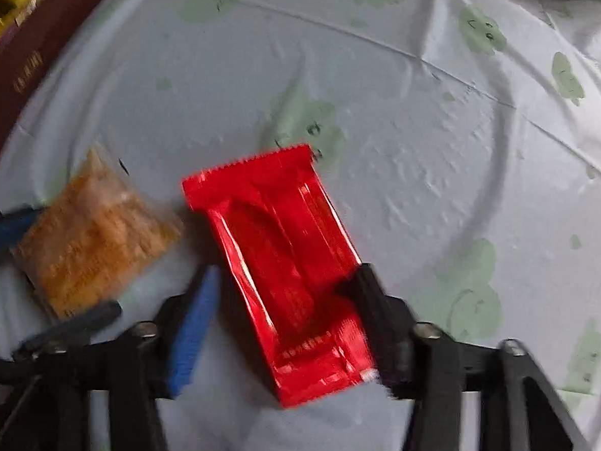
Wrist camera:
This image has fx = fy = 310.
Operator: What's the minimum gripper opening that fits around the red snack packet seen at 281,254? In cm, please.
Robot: 5.1
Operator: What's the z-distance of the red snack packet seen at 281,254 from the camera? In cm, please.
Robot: 12.4
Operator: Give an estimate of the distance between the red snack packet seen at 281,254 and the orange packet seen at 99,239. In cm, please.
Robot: 8.4
